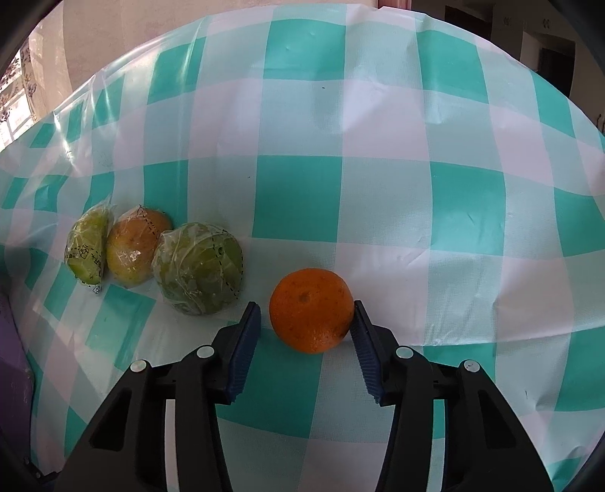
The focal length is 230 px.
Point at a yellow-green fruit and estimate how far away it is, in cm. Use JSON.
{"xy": [133, 238], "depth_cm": 13.1}
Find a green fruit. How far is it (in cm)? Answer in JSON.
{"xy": [198, 262], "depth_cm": 11.7}
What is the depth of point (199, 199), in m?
0.158
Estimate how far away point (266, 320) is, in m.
0.127
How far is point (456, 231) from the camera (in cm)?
12.1
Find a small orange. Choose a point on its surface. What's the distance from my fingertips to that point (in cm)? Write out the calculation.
Where the fingertips would meet: at (306, 315), depth ≈ 12.9 cm
Small orange: at (312, 301), depth ≈ 10.1 cm
Forward = object depth − fingertip depth = 10.1 − 12.9 = -2.8 cm
Right of the fingertips ≈ 0.2 cm
Down from the fingertips ≈ -1.4 cm
Straight-line distance = √(forward² + right² + down²) = √((-2.8)² + 0.2² + (-1.4)²) = 3.1 cm
